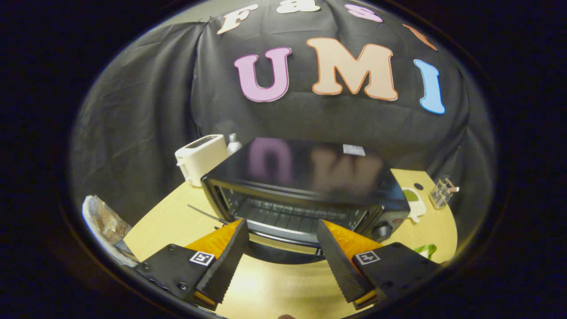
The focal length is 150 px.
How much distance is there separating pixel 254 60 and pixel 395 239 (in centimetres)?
91.0

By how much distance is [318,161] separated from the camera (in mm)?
256

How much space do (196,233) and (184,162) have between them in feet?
0.86

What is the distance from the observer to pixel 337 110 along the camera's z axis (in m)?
0.53

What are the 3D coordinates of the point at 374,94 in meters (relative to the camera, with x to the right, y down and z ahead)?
(0.347, -0.321, 0.431)

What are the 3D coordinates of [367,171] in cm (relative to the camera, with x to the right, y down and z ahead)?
(13.9, 1.2, 22.4)

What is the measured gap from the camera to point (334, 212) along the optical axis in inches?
12.83

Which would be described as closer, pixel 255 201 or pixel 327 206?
pixel 327 206

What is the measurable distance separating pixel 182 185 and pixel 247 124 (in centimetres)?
46.1

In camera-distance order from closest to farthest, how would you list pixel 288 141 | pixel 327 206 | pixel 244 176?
pixel 327 206 < pixel 244 176 < pixel 288 141

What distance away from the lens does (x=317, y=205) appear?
175mm

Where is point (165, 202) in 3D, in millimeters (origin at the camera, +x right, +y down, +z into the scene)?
(-457, 159, 387)

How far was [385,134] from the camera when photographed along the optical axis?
50.4cm

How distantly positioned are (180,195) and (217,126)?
51.0 cm

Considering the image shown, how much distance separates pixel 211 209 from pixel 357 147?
1.460ft

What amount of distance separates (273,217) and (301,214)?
69mm

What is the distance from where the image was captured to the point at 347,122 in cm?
54.3

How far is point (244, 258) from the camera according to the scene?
0.811ft

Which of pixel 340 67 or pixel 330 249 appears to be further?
pixel 340 67

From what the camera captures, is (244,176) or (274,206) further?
(274,206)

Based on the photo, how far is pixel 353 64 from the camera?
382mm

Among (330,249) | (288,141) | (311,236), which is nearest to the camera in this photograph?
(330,249)

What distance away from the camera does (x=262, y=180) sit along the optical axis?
20.8 cm
